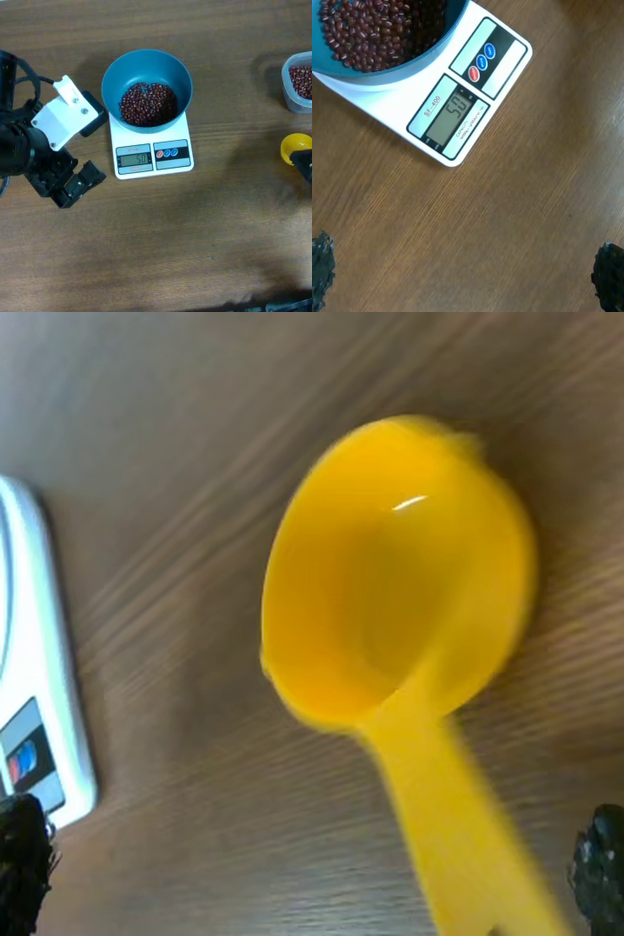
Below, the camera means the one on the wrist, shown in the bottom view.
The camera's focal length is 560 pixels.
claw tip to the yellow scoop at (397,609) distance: 67 mm
